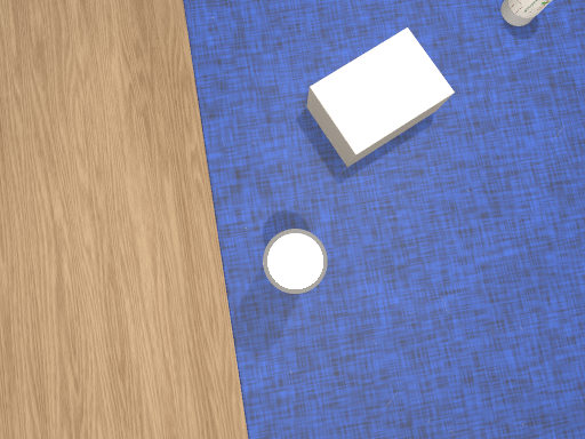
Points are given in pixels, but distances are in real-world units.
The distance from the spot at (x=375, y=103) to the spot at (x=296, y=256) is 21cm.
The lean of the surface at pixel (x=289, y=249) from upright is 90°.
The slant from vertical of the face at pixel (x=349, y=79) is 90°.
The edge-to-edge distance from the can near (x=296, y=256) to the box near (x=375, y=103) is 11cm.
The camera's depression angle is 84°.
